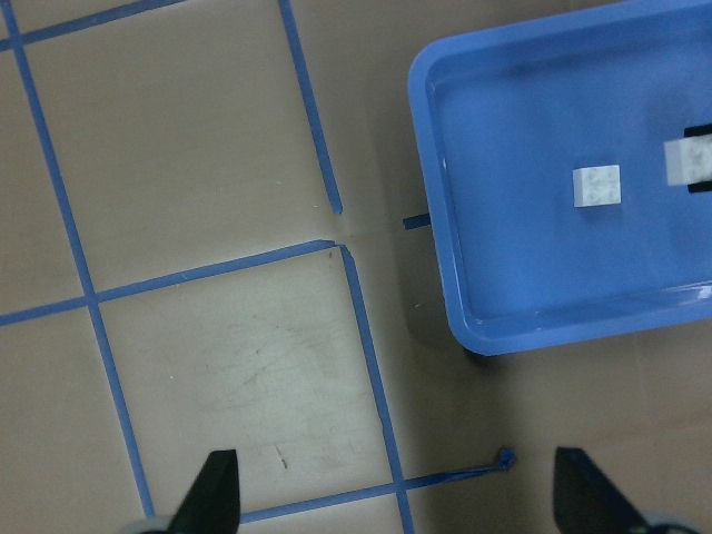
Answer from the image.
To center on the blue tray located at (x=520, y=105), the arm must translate right.
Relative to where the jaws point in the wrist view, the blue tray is 16.9 centimetres up.
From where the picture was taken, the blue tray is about 45.0 centimetres away.
